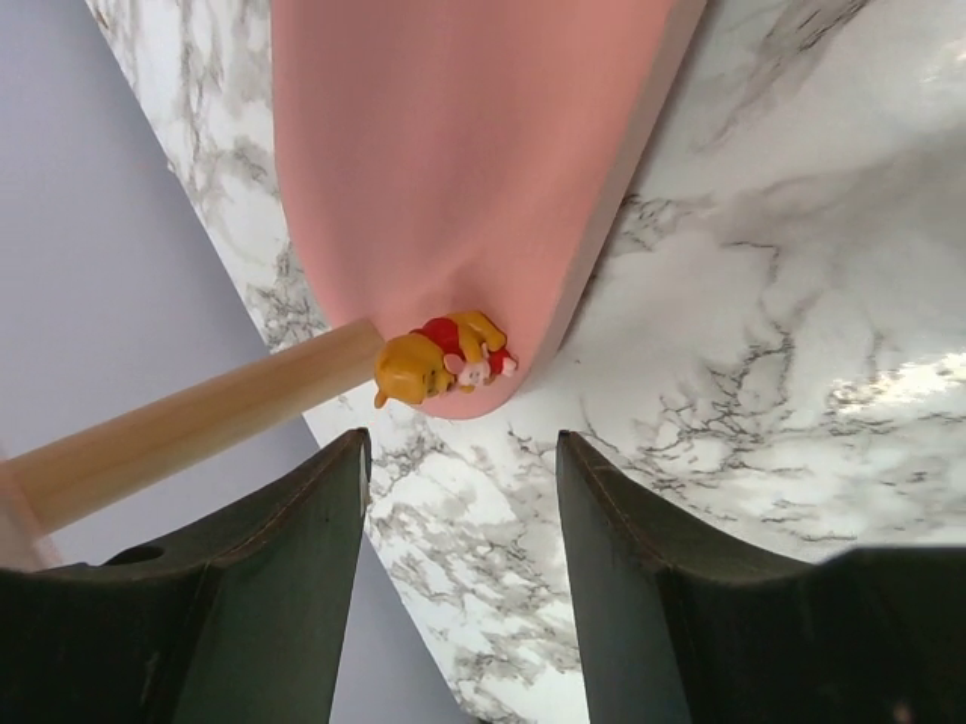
The distance separating the orange-brown figurine at pixel (458, 350) from the fingertips is 69 mm.
